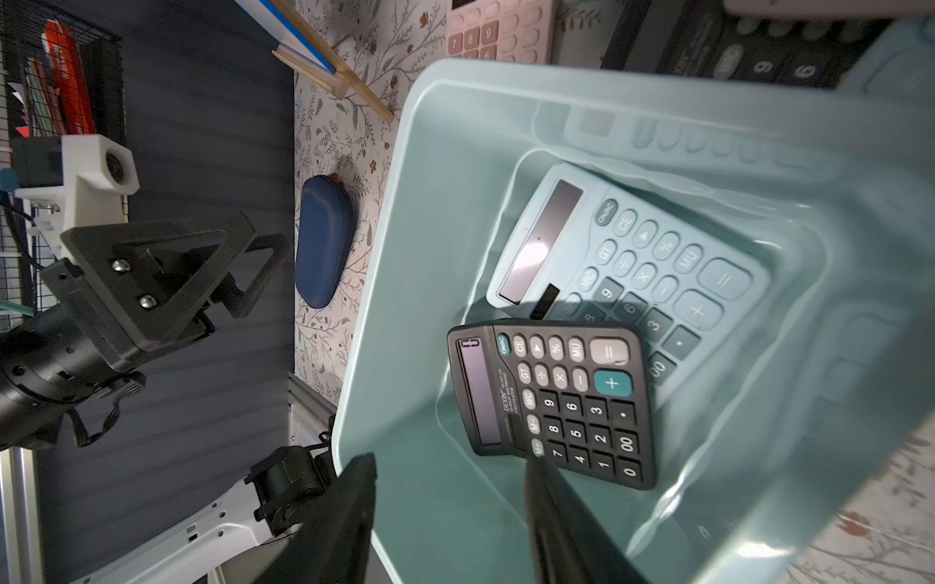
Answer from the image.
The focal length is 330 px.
Give me the range from the camera to the mint-green storage box @ x=430, y=227. ~0.224 meters
Where does the black calculator @ x=556, y=404 sit, left or right, with respect to the gripper? right
Tool tip moves 0.3 meters along its heading. Still short of the black calculator @ x=556, y=404 afterwards? (yes/no) no
Along the approach direction, how far must the gripper still advance to reach the mint calculator @ x=643, y=253? ~0.141 meters
If I want the fingers aimed exactly at the mint calculator @ x=643, y=253, how do I shift them without going forward? right: 0.124 meters / up: 0.009 meters
I'm aiming for the mint-green storage box @ x=430, y=227: left or right from here? left
